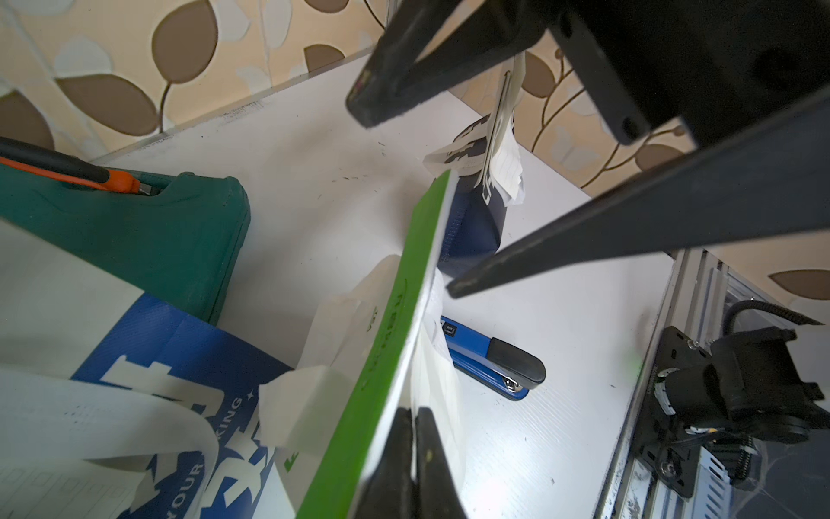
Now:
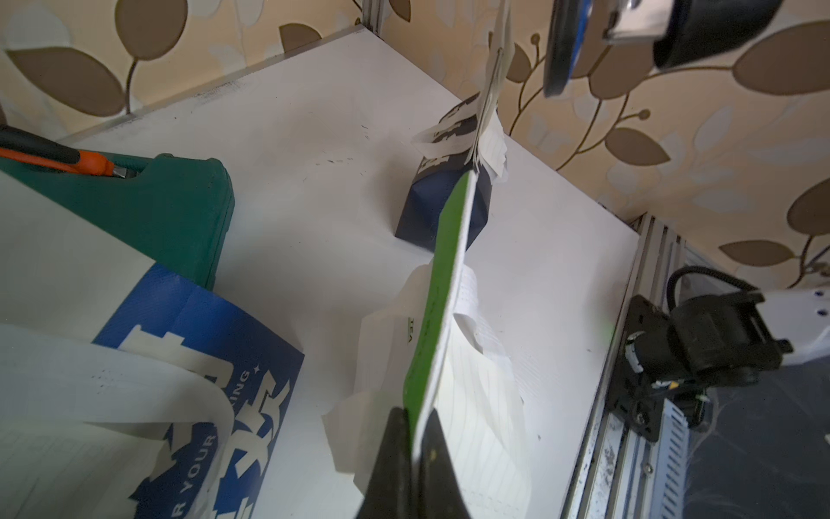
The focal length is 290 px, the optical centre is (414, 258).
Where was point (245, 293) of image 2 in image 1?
[254, 309]
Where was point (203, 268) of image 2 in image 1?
[214, 284]
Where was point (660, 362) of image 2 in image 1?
[694, 405]
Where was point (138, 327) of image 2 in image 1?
[122, 358]
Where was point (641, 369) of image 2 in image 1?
[672, 411]
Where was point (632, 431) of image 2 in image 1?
[661, 482]
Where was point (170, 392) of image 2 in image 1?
[151, 424]
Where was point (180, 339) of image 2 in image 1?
[167, 368]
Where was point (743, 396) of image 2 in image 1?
[799, 450]
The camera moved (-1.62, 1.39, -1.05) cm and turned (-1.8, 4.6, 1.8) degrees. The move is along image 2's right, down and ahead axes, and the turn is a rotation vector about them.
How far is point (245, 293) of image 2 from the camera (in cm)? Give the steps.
In image 1: (254, 309)
Lens distortion: small
With the camera's turn undone = (254, 309) rotated by (1.8, -4.6, -1.8) degrees = (225, 308)
Parallax in x = 225 - 245 = -20 px
Pixels from centre = 225 - 414 = -189 px
Depth = (focal length * move right - pixels from centre * move ahead) / parallax = (290 * (-1.62) - (-189) * (-1.05)) / (-20) = (-469.8 - 198.45) / (-20) = -668.25 / (-20) = 33.4 cm
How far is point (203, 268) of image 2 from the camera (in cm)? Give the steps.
In image 1: (214, 284)
Lens distortion: small
With the camera's turn undone = (214, 284) rotated by (1.8, -4.6, -1.8) degrees = (179, 283)
Parallax in x = 179 - 203 = -24 px
Pixels from centre = 179 - 414 = -235 px
Depth = (focal length * move right - pixels from centre * move ahead) / parallax = (290 * (-1.62) - (-235) * (-1.05)) / (-24) = (-469.8 - 246.75) / (-24) = -716.55 / (-24) = 29.9 cm
